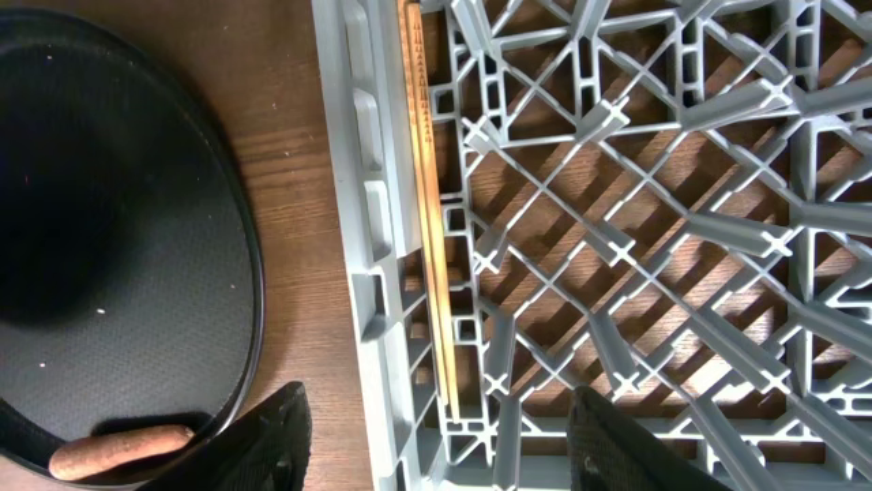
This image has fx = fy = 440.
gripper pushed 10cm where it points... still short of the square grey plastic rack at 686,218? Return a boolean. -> true
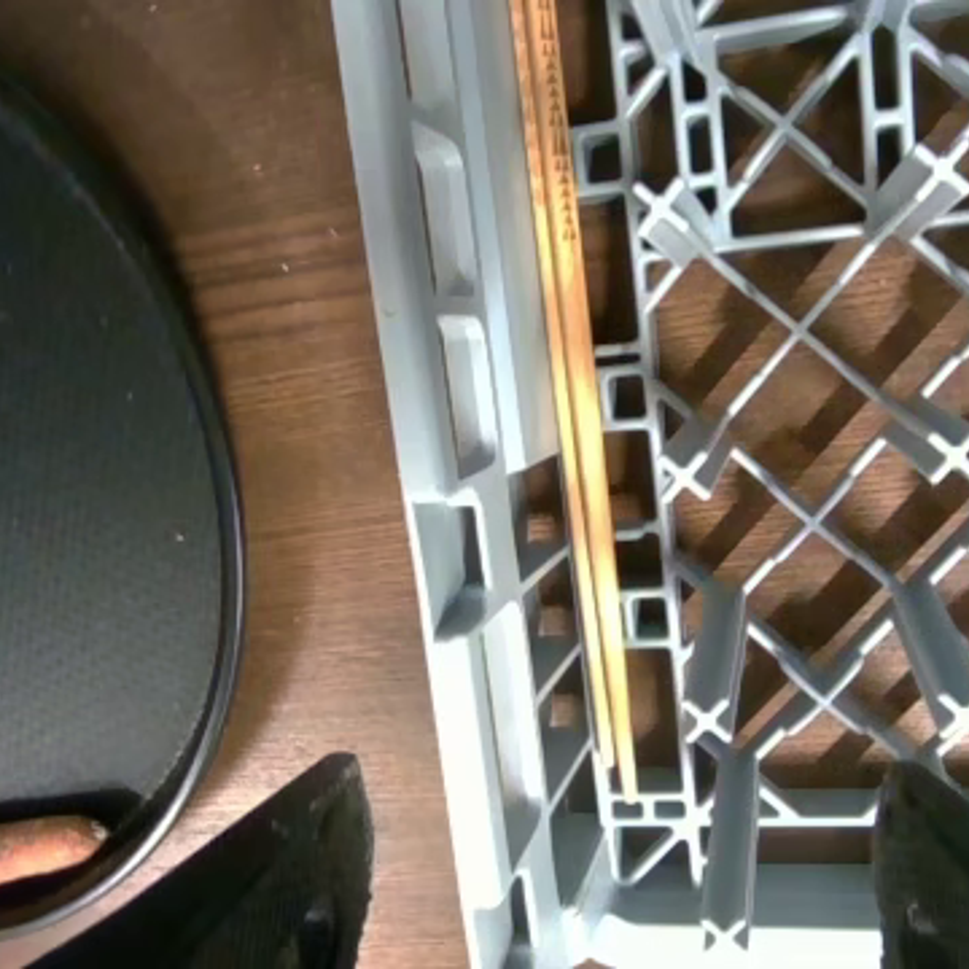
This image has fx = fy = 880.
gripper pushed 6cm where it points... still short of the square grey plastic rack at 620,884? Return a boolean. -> true
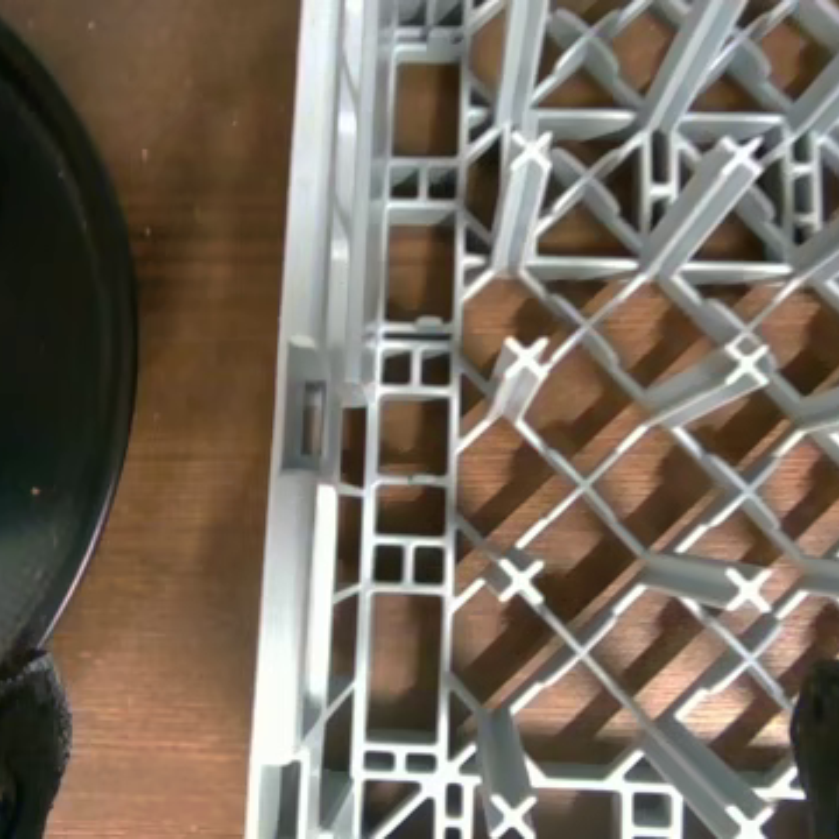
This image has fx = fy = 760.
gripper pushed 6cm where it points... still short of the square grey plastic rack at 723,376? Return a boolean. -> true
